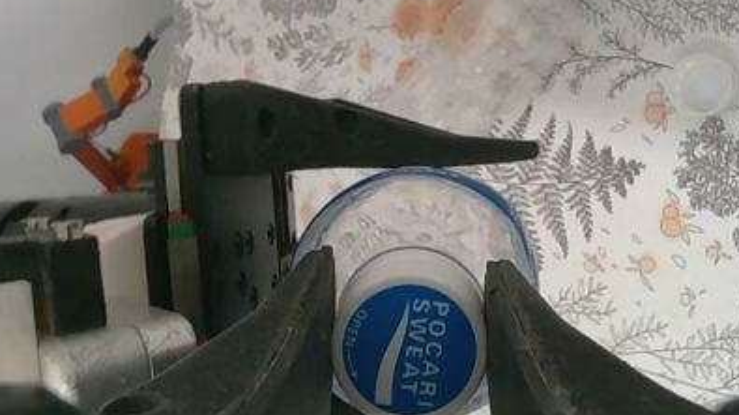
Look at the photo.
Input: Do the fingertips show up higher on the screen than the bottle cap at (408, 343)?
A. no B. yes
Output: B
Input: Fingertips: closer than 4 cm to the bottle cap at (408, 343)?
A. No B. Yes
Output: B
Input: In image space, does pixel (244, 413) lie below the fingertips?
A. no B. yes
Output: B
